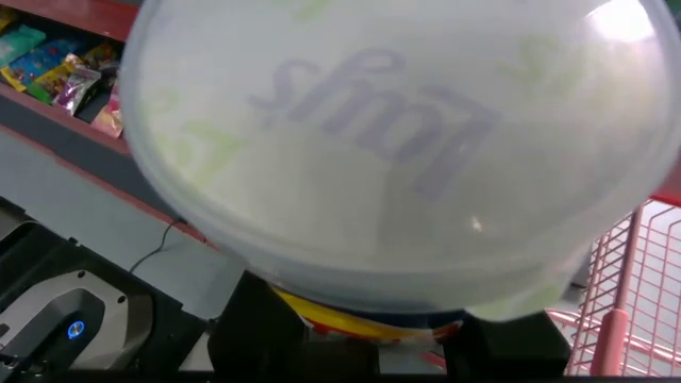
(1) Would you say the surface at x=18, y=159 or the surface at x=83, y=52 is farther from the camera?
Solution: the surface at x=18, y=159
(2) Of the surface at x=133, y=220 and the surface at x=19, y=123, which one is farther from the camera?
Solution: the surface at x=19, y=123
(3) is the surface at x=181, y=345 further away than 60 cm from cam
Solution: no
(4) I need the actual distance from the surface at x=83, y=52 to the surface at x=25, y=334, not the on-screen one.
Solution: approx. 101.7 cm
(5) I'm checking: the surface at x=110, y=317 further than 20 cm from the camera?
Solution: yes
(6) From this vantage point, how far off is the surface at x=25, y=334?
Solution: approx. 32.9 cm
